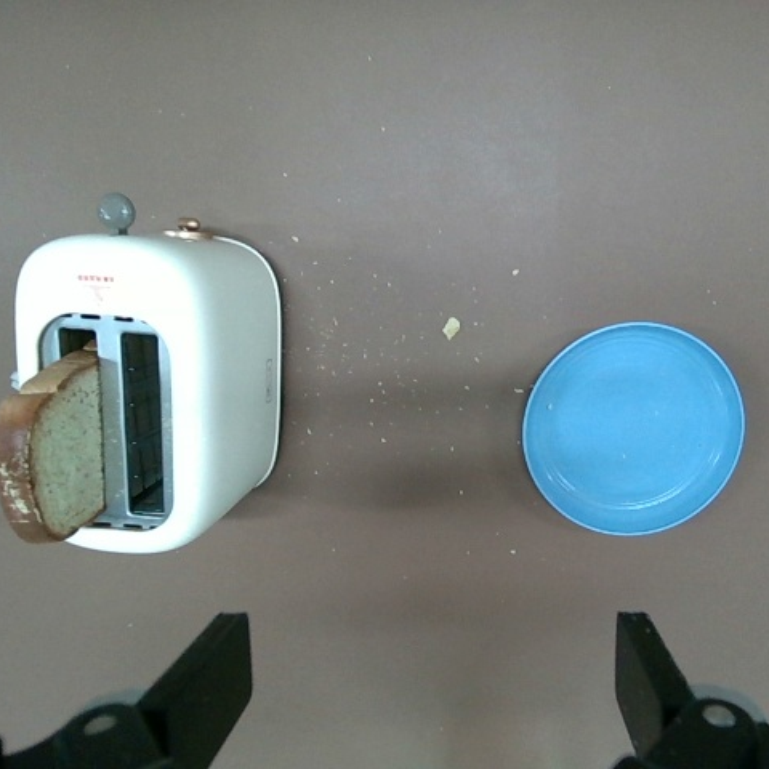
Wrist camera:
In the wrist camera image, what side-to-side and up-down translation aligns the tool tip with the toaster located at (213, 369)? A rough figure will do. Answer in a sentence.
Relative to where the gripper currently aims, the toaster located at (213, 369) lies 170 mm to the left and 54 mm up.
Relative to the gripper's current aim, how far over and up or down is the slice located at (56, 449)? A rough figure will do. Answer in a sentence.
To point right at the slice located at (56, 449), I need to shift 244 mm to the left and 9 mm up.
